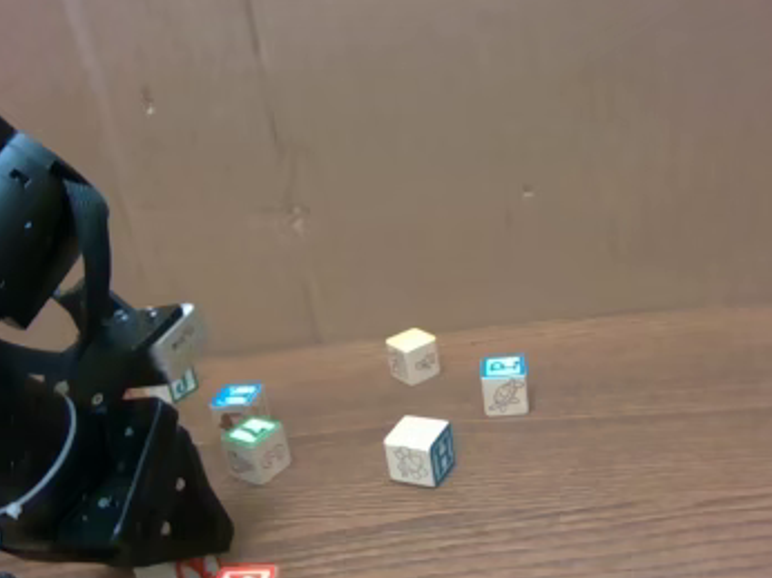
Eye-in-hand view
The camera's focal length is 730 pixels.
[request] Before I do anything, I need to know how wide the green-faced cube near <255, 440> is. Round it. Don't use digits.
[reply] four centimetres
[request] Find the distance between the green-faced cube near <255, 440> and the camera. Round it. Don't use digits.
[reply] forty-five centimetres
